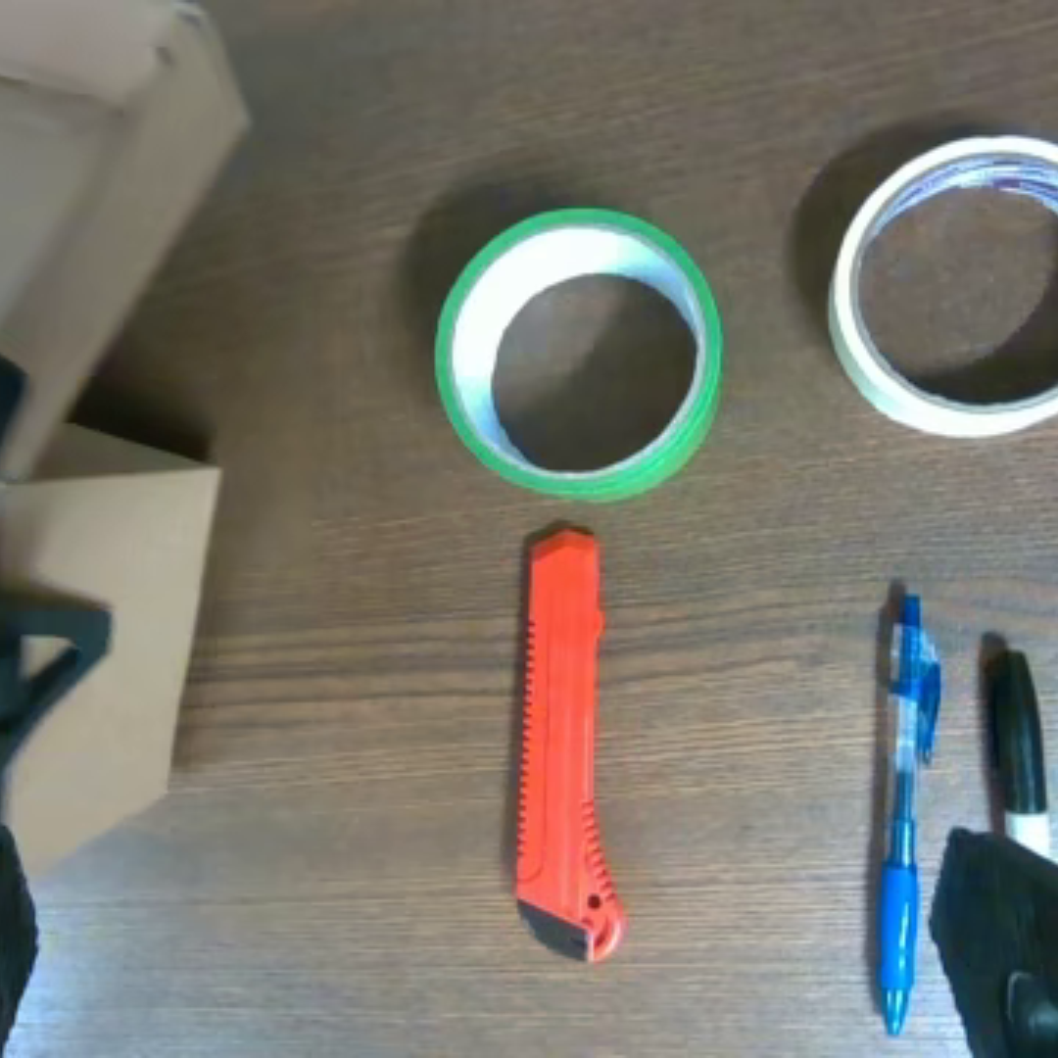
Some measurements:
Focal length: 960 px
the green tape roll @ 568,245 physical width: 3.5 inches.
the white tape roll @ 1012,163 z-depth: 11.7 inches.
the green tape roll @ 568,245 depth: 12.3 inches.
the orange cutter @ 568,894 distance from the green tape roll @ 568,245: 8.7 inches.
